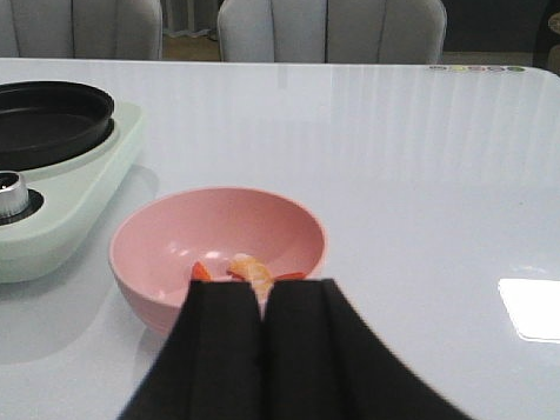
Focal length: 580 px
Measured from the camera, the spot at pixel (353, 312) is 100 millimetres away.
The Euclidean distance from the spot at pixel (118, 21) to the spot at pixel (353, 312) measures 1261 millimetres.
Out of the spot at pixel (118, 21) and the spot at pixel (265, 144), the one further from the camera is the spot at pixel (118, 21).
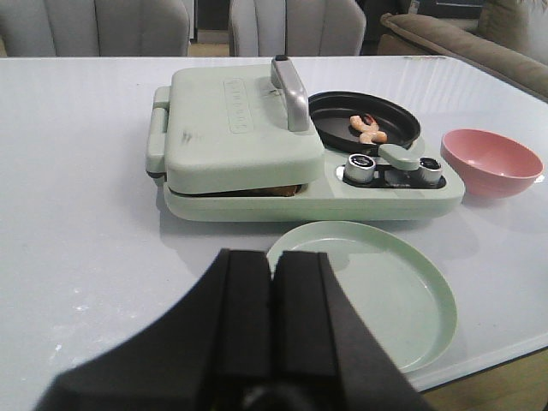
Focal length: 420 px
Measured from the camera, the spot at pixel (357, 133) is 583 millimetres away.
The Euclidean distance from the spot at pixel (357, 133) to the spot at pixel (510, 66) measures 1181 millimetres.
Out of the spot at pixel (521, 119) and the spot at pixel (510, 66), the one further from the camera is the spot at pixel (510, 66).
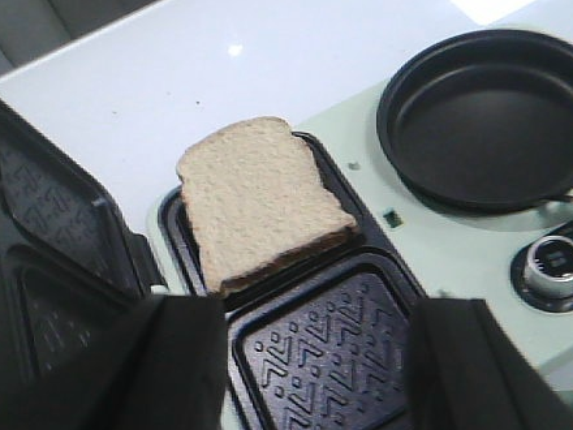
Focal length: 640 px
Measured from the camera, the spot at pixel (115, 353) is 94 millimetres away.
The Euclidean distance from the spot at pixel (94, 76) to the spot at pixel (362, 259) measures 413 millimetres.
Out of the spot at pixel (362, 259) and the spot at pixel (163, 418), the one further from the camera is the spot at pixel (362, 259).
